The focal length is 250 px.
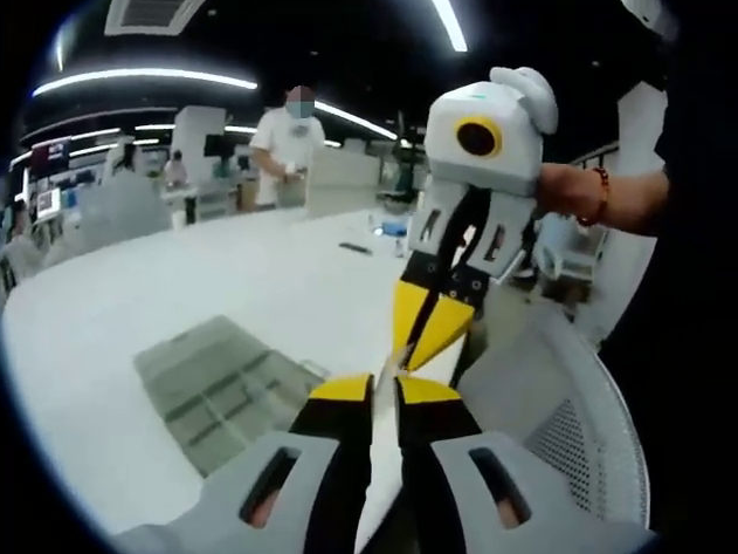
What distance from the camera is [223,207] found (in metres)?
2.686

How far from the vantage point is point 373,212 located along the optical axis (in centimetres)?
157.6

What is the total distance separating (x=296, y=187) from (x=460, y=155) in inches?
61.94

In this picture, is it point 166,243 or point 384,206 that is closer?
point 166,243

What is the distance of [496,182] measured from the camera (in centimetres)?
13.2

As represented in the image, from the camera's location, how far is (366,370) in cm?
32.0

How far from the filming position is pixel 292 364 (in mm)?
254

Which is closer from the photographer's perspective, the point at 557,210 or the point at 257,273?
the point at 557,210

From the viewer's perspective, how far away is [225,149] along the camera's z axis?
300.0 cm

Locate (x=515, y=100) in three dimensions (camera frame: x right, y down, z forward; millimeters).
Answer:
(79, -96, 93)

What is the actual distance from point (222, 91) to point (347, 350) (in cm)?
516.7

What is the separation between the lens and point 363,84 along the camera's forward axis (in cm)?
343.4

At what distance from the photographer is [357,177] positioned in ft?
4.749

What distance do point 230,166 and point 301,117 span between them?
2580 millimetres

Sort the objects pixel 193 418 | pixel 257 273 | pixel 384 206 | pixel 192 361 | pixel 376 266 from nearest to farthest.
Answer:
pixel 193 418, pixel 192 361, pixel 257 273, pixel 376 266, pixel 384 206

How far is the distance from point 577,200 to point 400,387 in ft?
0.753

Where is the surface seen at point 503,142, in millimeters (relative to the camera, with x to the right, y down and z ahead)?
(71, -71, 104)

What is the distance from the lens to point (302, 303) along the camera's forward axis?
45.9 cm

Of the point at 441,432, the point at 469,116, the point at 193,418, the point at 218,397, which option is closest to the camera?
the point at 441,432

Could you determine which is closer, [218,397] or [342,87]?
[218,397]

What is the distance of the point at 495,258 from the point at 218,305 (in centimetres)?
45.6

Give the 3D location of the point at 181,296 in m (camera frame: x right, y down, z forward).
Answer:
(-0.385, 0.044, 0.404)

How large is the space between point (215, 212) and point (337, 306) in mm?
2954
